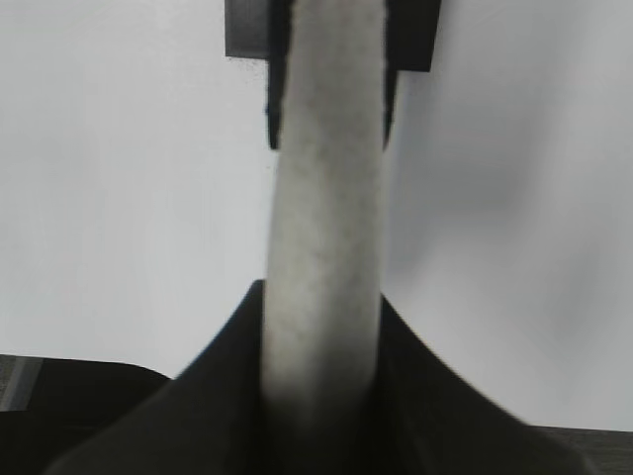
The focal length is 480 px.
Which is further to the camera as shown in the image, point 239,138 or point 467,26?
point 239,138

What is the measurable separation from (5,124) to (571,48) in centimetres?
22.7

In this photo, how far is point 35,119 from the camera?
202 millimetres

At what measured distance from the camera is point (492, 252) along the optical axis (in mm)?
224

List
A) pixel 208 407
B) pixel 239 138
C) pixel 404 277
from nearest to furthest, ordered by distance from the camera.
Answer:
pixel 208 407, pixel 239 138, pixel 404 277

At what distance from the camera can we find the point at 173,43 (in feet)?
0.613

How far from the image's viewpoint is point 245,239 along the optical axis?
225 mm

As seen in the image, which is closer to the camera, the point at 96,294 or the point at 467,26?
the point at 467,26

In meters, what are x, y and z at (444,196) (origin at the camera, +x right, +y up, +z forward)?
(0.055, 0.010, 0.212)

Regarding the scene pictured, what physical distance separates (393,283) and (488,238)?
0.158ft

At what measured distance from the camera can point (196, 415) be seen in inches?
2.65

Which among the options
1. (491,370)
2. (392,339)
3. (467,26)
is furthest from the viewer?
(491,370)

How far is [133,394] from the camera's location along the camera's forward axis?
0.273 meters

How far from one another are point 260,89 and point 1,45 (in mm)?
101

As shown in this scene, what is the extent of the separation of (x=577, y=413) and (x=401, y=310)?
0.121 metres

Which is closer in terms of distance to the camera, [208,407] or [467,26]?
[208,407]

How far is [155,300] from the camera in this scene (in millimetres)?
242

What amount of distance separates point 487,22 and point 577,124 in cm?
5.6

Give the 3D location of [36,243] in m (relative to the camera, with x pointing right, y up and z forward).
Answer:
(-0.132, -0.012, 0.229)

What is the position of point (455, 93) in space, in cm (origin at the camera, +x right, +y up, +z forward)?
(5.4, 4.9, 19.2)

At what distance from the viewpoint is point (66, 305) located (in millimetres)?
245

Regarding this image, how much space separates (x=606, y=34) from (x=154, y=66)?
0.171 meters

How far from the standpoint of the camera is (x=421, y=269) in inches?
9.02
